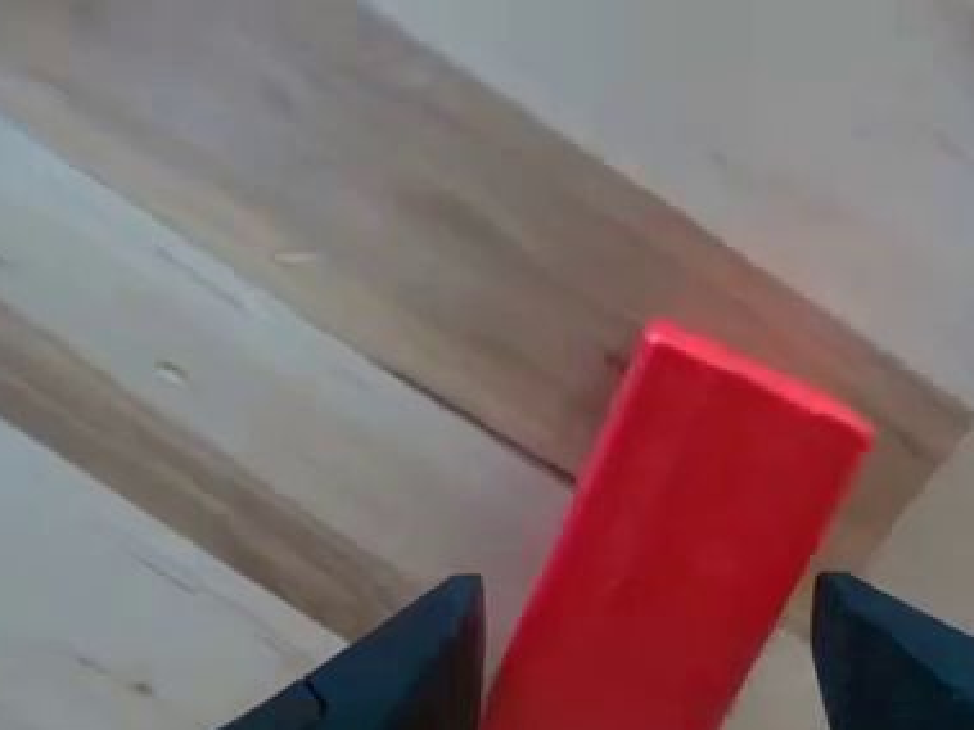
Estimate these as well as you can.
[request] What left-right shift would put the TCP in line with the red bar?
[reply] right: 0.2 cm
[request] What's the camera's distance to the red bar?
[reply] 10.2 cm
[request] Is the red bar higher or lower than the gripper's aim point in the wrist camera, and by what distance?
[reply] up: 0.8 cm
